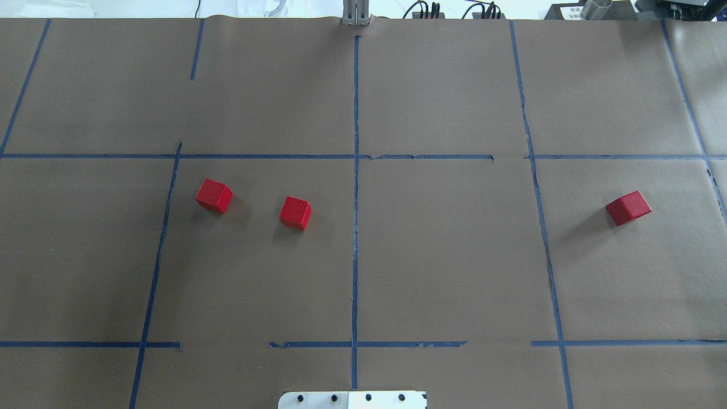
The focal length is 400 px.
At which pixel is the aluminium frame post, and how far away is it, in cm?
(355, 12), 99.2 cm
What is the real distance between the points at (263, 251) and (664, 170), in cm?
90.2
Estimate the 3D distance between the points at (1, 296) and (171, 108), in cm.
50.5
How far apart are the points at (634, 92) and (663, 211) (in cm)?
30.9
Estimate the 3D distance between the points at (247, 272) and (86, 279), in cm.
31.8
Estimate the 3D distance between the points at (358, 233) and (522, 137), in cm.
44.6
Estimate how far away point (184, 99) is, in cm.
94.3
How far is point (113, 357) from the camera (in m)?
0.739
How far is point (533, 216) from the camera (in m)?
0.851
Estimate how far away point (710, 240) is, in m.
0.832
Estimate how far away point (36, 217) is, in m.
0.839
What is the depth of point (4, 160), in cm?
88.9
